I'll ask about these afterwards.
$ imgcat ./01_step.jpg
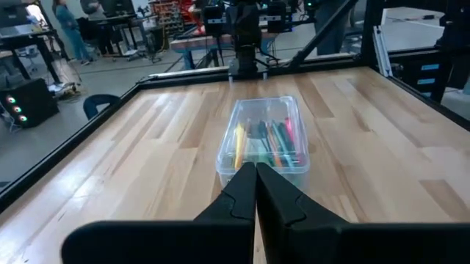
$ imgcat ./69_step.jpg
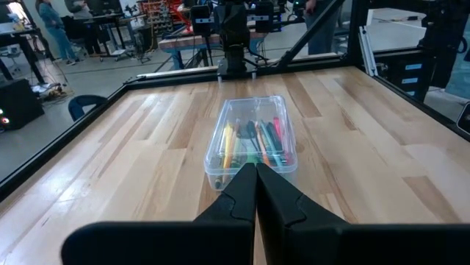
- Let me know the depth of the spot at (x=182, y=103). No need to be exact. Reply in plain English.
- It's about 0.65 meters away.
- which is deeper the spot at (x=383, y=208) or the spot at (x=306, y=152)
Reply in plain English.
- That's the spot at (x=306, y=152).
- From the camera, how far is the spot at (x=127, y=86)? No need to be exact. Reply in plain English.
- I'd estimate 0.81 meters.
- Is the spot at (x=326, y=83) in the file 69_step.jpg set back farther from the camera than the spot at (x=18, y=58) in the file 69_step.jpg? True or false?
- false
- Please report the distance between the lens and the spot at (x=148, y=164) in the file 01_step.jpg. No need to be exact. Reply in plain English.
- The depth is 0.44 meters.
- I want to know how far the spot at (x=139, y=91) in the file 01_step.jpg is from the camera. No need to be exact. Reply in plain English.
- I'd say 0.82 meters.
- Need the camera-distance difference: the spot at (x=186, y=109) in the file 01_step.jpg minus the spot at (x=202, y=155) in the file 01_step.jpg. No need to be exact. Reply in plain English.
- 0.19 meters farther.
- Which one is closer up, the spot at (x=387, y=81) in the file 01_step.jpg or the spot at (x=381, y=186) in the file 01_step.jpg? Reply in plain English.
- The spot at (x=381, y=186) in the file 01_step.jpg is closer to the camera.
